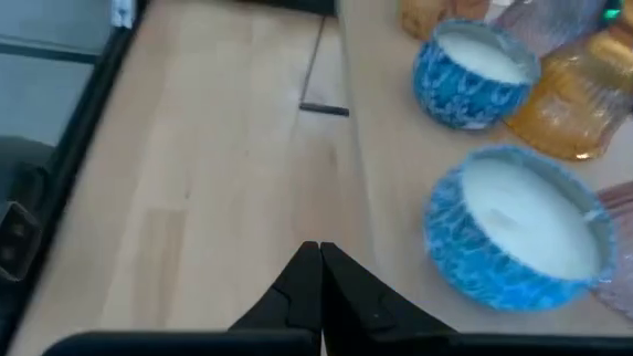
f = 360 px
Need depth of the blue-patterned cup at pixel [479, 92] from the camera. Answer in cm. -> The camera is 17.2 cm from the blue-patterned cup at pixel [479, 92].
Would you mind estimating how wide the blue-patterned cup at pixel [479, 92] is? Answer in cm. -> Close to 5.6 cm.
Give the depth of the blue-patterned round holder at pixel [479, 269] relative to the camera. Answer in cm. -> Its depth is about 12.3 cm.
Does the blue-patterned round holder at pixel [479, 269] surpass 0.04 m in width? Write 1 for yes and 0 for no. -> 1
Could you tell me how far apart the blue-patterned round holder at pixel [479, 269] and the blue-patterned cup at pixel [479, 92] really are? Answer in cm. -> Just about 9.4 cm.
